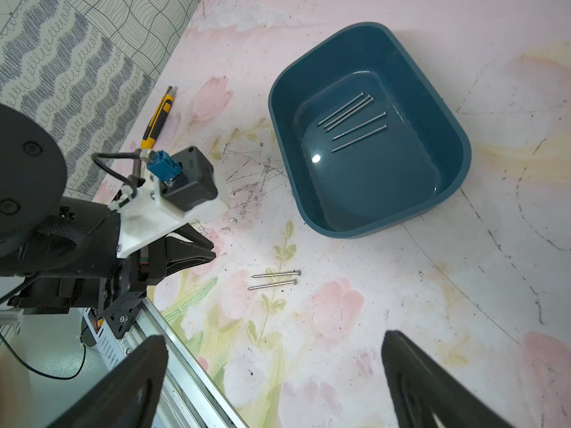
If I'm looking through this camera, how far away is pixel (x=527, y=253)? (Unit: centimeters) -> 23.3 cm
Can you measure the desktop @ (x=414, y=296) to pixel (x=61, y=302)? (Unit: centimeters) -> 50.9 cm
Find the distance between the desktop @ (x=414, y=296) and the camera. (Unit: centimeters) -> 25.9 cm
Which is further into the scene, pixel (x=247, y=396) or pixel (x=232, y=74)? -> pixel (x=232, y=74)
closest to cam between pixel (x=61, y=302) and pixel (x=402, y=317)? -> pixel (x=402, y=317)
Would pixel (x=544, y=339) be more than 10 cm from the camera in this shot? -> yes
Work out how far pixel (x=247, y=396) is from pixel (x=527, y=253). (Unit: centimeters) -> 32.9 cm
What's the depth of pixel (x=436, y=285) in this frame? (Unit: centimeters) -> 25.4 cm
